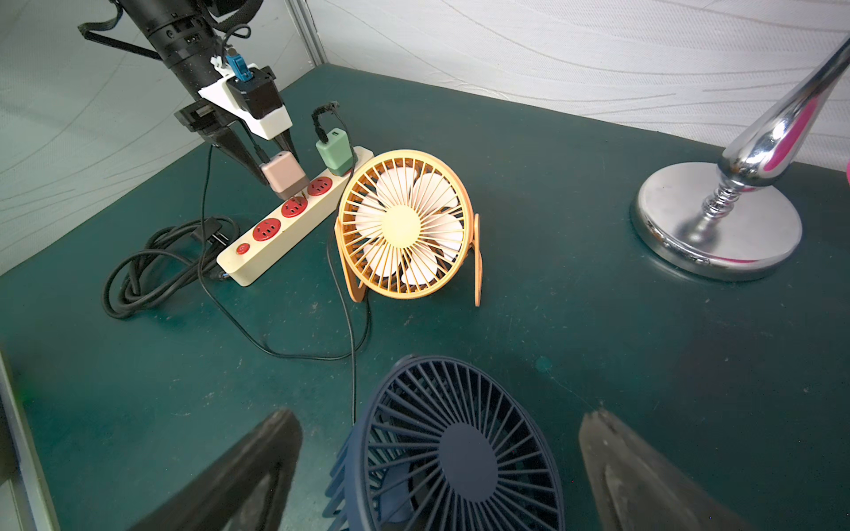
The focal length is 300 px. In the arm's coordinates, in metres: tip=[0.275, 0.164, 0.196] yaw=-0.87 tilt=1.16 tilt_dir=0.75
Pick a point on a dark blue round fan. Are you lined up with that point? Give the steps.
Dark blue round fan: at (446, 461)
Going straight down, the gripper lands at: (452, 469)
Offset right in the image ≈ -0.002 m
Offset up in the image ≈ 0.003 m
Image right, in the arm's axes = (cos(yaw), sin(yaw)) = (cos(-0.87), sin(-0.87)) = (0.645, -0.764)
Image up, in the arm's axes = (-sin(yaw), cos(yaw)) = (0.764, 0.645)
Move = offset right · image right + offset up · image up = -0.002 · (0.645, -0.764) + 0.003 · (0.764, 0.645) = (0.001, 0.003) m
New position = tip + move = (0.275, 0.164) + (0.001, 0.003) = (0.276, 0.167) m
Distance to move = √(0.001² + 0.003²) = 0.003 m
Lined up (within 0.02 m)? 0.003 < 0.02, so yes
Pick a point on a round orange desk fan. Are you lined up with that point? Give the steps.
Round orange desk fan: at (405, 229)
Going straight down, the gripper lands at: (452, 469)
Offset right in the image ≈ -0.040 m
Offset up in the image ≈ 0.187 m
Image right, in the arm's axes = (cos(yaw), sin(yaw)) = (cos(-0.87), sin(-0.87)) = (0.645, -0.764)
Image up, in the arm's axes = (-sin(yaw), cos(yaw)) = (0.764, 0.645)
Move = offset right · image right + offset up · image up = -0.040 · (0.645, -0.764) + 0.187 · (0.764, 0.645) = (0.117, 0.151) m
New position = tip + move = (0.275, 0.164) + (0.117, 0.151) = (0.392, 0.315) m
Distance to move = √(0.117² + 0.151²) = 0.191 m
Lined up (within 0.02 m)? 0.191 ≥ 0.02, so no
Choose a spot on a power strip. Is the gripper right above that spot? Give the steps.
Power strip: at (272, 236)
Going straight down, the gripper lands at: (452, 469)
Offset right in the image ≈ -0.232 m
Offset up in the image ≈ 0.248 m
Image right, in the arm's axes = (cos(yaw), sin(yaw)) = (cos(-0.87), sin(-0.87)) = (0.645, -0.764)
Image up, in the arm's axes = (-sin(yaw), cos(yaw)) = (0.764, 0.645)
Move = offset right · image right + offset up · image up = -0.232 · (0.645, -0.764) + 0.248 · (0.764, 0.645) = (0.040, 0.337) m
New position = tip + move = (0.275, 0.164) + (0.040, 0.337) = (0.315, 0.501) m
Distance to move = √(0.040² + 0.337²) = 0.339 m
Lined up (within 0.02 m)? 0.339 ≥ 0.02, so no
